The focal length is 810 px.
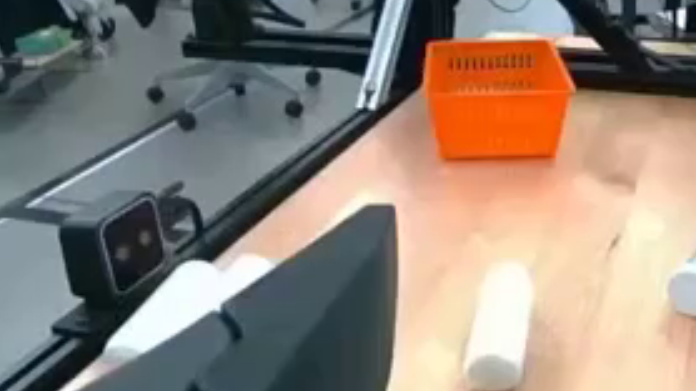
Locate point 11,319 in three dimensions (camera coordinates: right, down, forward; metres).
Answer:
(-0.775, 0.281, 2.121)

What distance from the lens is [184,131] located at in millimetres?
3155

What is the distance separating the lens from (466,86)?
0.72 metres

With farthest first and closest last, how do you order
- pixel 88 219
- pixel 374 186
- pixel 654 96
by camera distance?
pixel 654 96, pixel 374 186, pixel 88 219

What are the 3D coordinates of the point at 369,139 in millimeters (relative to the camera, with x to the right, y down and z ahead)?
(20, -48, 682)

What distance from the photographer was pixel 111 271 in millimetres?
459

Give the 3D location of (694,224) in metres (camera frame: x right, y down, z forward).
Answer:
(0.221, 0.020, 0.494)

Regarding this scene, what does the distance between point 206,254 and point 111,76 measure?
139.98 inches

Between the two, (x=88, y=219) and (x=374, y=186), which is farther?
(x=374, y=186)

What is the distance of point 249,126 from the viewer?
3.12m

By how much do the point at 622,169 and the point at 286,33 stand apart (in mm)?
455

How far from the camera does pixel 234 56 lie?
36.10 inches

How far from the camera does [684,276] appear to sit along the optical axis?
1.347 feet

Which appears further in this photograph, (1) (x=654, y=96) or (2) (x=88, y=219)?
(1) (x=654, y=96)

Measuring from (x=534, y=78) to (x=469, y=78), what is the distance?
5.8 centimetres

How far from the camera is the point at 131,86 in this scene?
3.72m

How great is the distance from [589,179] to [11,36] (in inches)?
146.00

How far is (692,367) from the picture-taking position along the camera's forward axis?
14.72 inches

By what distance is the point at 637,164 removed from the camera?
58.5 centimetres

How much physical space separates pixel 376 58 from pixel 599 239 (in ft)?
1.11

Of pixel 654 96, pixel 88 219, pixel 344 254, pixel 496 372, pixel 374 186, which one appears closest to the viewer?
pixel 344 254

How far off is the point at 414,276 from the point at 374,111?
288 millimetres
